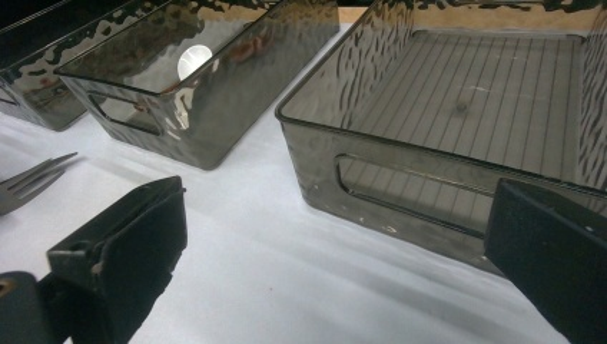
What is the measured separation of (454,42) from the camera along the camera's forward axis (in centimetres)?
31.1

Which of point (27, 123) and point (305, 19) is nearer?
point (305, 19)

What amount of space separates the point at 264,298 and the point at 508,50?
0.985 ft

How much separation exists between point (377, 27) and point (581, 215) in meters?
0.22

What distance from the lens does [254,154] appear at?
260 mm

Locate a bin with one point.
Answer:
[193,60]

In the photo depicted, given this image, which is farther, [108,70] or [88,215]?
[108,70]

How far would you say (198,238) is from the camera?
213mm

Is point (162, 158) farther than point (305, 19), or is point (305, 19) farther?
point (305, 19)

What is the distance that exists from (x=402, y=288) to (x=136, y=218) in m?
0.14

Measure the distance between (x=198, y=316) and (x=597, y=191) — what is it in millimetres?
188

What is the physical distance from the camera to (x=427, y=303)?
158 mm

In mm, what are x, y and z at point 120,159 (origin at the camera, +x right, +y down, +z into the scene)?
(-170, -11, 289)

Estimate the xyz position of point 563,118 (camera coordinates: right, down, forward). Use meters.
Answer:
(0.185, -0.038, 0.220)

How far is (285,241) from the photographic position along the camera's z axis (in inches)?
7.78

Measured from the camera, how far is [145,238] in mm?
67

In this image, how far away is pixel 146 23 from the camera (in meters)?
0.33

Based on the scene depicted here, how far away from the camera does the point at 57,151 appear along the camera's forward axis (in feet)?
1.05
